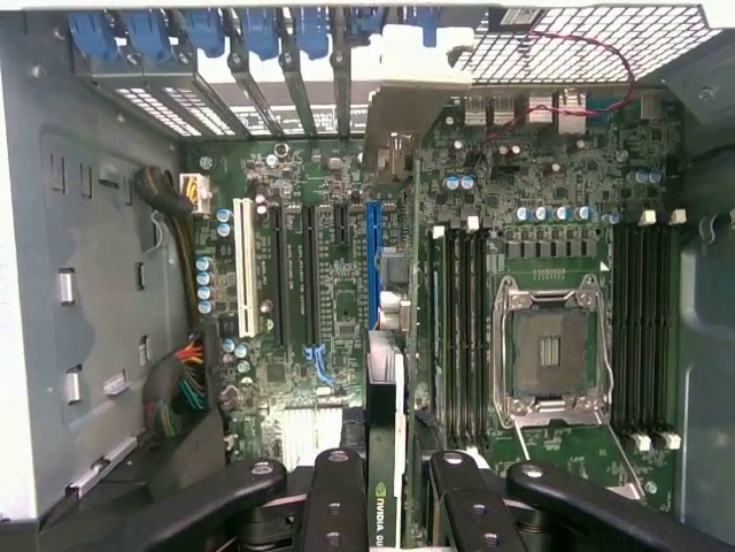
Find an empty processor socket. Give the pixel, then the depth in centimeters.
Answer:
[549, 352], 30.1 centimeters

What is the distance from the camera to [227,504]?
0.09 metres

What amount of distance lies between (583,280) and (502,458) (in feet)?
0.43

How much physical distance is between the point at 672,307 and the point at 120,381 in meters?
0.34

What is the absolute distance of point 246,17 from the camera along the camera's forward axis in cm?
16.3

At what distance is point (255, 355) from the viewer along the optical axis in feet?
0.96

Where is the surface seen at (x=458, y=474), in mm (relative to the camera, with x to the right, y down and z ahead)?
(21, 43, 100)

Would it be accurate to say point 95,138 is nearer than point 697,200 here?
Yes

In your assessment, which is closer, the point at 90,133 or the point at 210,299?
the point at 90,133

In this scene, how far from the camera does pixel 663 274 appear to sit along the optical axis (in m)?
0.30

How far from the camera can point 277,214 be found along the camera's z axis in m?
0.29

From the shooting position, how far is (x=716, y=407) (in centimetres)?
27.9

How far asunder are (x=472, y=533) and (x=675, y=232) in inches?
11.79

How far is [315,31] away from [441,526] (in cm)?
16.5

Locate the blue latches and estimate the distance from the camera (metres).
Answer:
(247,29), 0.165 metres

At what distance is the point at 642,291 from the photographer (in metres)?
0.30

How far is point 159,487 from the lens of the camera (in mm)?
191

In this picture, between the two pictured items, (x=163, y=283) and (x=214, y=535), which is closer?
(x=214, y=535)

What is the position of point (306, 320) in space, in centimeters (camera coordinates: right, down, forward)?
(-3.9, 2.5, 29.4)
